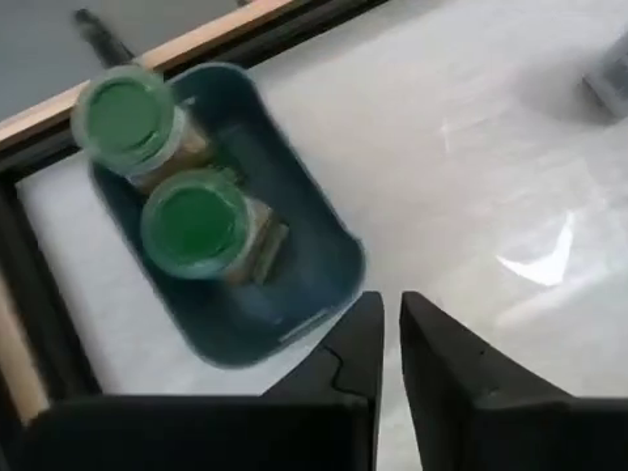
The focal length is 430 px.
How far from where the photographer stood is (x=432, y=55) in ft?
0.95

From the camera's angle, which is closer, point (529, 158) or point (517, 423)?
point (517, 423)

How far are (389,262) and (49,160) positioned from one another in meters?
0.24

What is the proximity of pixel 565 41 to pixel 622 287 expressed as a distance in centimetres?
17.3

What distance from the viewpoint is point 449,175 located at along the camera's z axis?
0.914 feet

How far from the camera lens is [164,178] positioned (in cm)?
19.9

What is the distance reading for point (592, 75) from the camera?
263 mm

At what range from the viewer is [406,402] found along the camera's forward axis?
26.7cm

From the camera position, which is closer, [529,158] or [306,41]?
[529,158]

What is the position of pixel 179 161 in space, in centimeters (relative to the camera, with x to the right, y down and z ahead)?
(-6.0, -3.4, 19.9)

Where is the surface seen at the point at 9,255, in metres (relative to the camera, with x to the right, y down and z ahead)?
(-0.194, 0.013, 0.289)

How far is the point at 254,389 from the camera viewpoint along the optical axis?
279mm

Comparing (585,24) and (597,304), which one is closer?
(597,304)

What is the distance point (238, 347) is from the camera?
25.4 cm

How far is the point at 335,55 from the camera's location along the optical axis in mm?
296

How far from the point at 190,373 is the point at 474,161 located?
0.23 m

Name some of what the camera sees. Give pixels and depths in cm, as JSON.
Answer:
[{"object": "dark teal tray", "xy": [314, 263], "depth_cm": 28.0}]

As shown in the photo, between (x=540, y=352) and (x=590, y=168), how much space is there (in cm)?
12.8
